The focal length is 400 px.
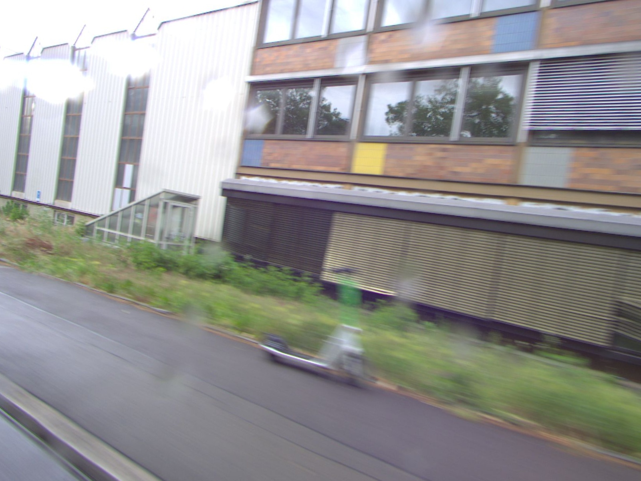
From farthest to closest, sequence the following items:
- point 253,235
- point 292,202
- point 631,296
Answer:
point 253,235
point 292,202
point 631,296

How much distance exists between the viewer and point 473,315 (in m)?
9.86

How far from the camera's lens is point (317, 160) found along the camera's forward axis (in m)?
13.4

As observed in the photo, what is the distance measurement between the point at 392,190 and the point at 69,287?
8509 mm

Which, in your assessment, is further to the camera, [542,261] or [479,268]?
[479,268]

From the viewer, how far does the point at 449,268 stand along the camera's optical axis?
10284 millimetres

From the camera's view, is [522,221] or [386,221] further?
[386,221]

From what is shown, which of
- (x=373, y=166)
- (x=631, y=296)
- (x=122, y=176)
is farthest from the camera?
(x=122, y=176)

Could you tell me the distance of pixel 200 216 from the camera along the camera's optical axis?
16451 mm

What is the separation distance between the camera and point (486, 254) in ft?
32.0

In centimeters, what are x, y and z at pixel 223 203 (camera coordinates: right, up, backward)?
(-383, 139, -1583)

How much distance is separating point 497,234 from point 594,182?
241cm

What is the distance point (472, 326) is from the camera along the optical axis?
10.4 meters

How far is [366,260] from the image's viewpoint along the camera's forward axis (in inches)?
454

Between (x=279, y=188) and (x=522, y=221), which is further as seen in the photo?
(x=279, y=188)

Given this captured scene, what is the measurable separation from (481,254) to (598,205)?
282 centimetres

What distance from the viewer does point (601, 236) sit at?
844 centimetres

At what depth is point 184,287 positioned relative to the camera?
27.1 ft

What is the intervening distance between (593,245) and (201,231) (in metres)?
13.4

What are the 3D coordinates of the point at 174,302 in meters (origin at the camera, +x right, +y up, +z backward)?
(-2.37, -0.96, -6.49)

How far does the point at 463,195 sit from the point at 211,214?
9.88m

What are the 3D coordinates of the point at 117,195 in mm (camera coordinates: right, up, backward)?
(-10063, 2125, -20002)

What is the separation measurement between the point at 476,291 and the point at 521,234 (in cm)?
171
